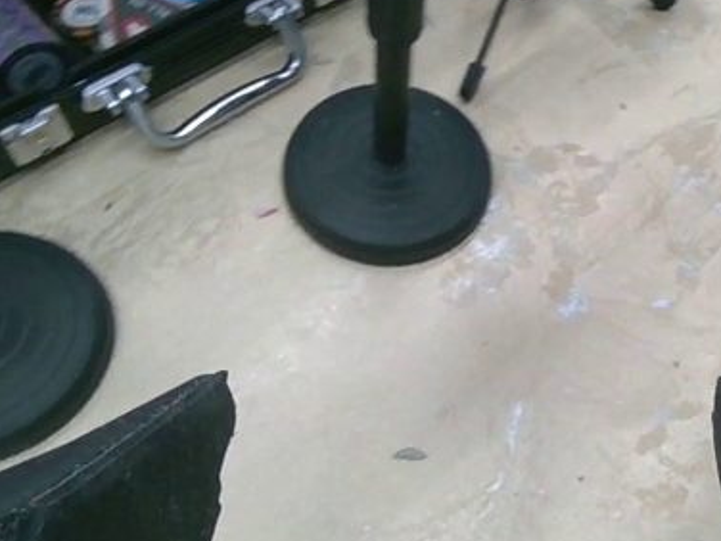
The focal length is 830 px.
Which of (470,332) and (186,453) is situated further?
(470,332)

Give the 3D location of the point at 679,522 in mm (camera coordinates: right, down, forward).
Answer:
(144, 114, 353)

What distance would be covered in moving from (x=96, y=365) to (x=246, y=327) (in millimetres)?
65

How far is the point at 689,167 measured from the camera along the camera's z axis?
44.9 centimetres

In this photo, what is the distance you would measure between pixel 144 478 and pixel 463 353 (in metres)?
0.29

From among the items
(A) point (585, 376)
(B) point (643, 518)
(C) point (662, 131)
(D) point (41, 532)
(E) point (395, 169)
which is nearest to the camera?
(D) point (41, 532)

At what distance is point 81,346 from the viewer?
0.39 metres

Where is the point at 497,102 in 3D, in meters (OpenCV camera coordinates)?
(0.080, -0.098, 0.472)

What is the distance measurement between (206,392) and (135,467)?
27 mm

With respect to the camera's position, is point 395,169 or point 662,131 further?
point 662,131

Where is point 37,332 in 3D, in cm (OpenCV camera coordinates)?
(-13.7, 2.7, 39.1)

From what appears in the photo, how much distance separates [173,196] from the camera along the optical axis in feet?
1.46

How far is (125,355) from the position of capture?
1.317ft

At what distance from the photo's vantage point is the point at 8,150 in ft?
1.40

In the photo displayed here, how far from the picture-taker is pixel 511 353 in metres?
0.40

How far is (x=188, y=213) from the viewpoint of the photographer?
0.44 metres

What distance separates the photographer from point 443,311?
40.8 cm

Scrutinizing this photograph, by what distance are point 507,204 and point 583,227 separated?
43mm

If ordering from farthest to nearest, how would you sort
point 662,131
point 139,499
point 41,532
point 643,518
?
point 662,131 → point 643,518 → point 139,499 → point 41,532

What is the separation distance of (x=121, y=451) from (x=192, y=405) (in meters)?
0.02

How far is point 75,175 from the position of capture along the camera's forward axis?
17.73 inches

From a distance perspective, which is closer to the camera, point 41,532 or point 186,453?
point 41,532

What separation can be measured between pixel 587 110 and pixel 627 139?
1.18 inches
